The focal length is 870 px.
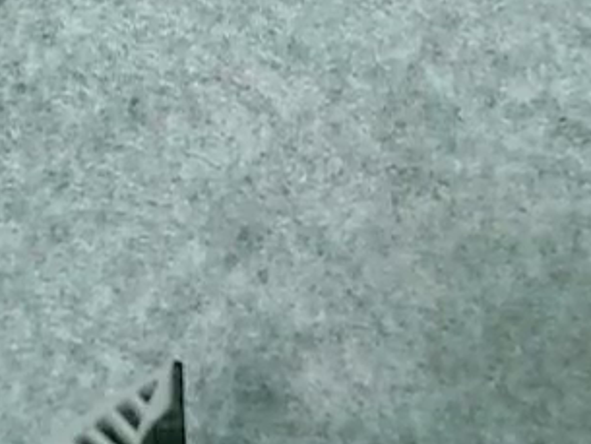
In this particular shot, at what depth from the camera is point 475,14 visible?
191 millimetres

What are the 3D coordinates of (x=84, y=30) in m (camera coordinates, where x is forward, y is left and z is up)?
(0.174, 0.042, 0.038)

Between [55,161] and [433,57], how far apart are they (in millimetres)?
81

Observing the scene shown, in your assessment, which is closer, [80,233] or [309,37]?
[80,233]

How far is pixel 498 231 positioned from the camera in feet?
0.571

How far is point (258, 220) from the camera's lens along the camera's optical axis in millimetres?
167

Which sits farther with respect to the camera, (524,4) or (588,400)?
(524,4)

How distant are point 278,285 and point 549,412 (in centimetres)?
5.6

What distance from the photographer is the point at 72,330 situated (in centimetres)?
15.4

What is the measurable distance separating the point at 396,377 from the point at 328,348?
0.014 meters

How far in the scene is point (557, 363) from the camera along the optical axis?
0.167 meters

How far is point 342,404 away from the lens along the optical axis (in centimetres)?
15.7

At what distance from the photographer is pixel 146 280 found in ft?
0.523

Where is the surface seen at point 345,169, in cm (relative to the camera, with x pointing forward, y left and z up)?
(17.3, -1.0, 1.0)

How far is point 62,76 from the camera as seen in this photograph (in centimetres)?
17.0

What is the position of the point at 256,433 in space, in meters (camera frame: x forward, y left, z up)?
(0.153, 0.007, -0.037)

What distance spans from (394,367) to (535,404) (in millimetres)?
28

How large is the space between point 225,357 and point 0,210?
4.9 cm

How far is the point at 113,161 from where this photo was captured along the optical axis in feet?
0.545

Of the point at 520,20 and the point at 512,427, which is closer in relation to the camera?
the point at 512,427

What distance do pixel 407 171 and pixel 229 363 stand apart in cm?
5.3
